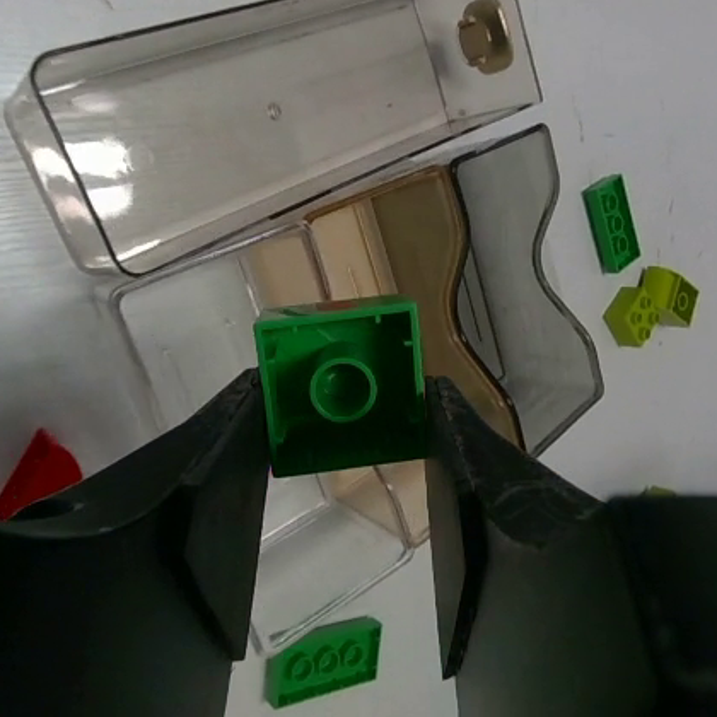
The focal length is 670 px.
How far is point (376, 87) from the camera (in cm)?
35.5
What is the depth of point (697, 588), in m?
0.031
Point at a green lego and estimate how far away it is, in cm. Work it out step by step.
Pixel: (342, 367)
Opposite edges: (333, 303), (353, 467)
Apparent size = sqrt((353 - 333)^2 + (467 - 303)^2) = 165 px
True size ≈ 3.4 cm
Distance = focal length * true size / apparent size = 670 * 3.4 / 165 = 13.8 cm
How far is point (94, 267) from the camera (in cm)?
27.7
